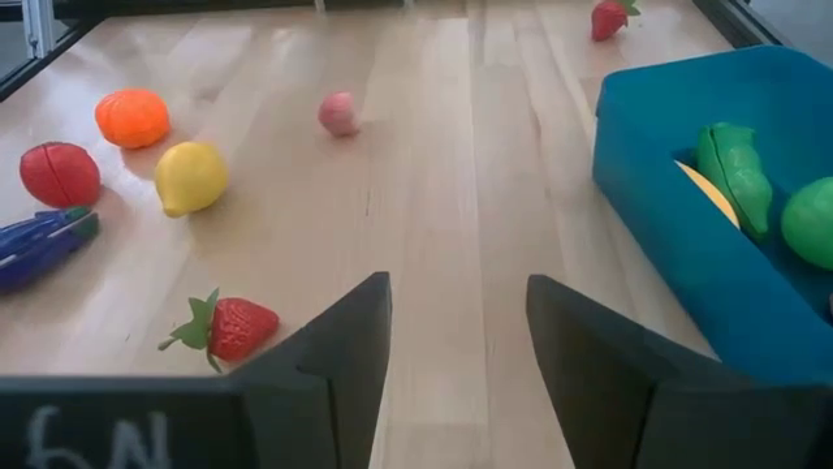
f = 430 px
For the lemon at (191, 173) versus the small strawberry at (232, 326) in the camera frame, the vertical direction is up.
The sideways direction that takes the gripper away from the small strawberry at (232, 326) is right.
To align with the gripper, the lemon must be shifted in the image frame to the right.
